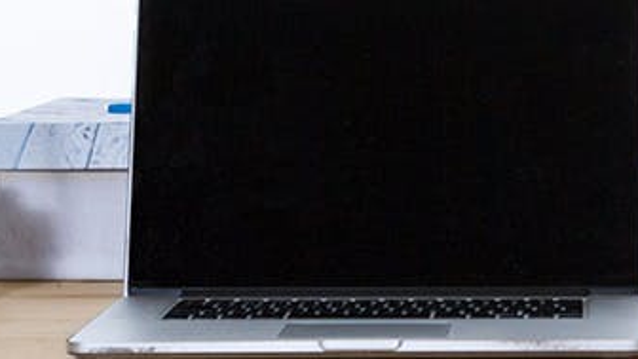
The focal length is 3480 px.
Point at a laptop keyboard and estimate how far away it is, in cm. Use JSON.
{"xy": [378, 308], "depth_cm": 224.9}
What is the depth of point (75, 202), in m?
2.477
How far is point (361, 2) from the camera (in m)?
2.399
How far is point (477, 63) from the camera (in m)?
2.386
